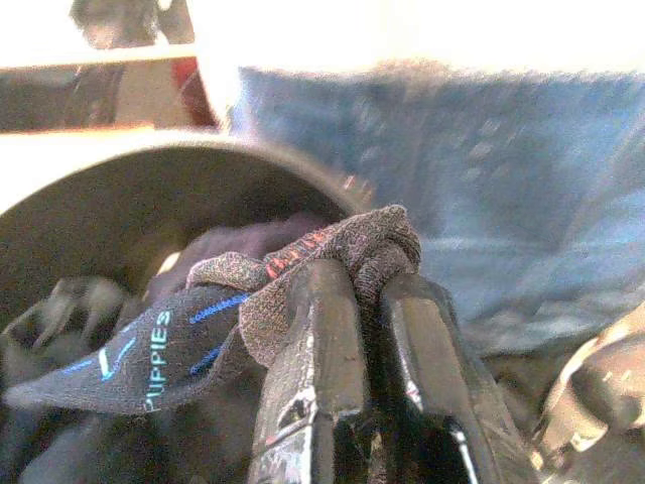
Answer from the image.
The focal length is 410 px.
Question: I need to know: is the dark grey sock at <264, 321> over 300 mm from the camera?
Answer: no

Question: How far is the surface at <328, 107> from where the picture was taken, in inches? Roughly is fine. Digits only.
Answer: 13

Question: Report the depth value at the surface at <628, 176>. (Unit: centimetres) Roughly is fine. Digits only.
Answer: 38

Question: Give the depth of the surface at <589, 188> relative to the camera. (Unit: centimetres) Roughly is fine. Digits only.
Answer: 39

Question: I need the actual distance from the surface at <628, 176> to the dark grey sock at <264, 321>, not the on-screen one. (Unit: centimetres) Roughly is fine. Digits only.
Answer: 41

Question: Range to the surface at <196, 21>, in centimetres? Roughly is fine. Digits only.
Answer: 27

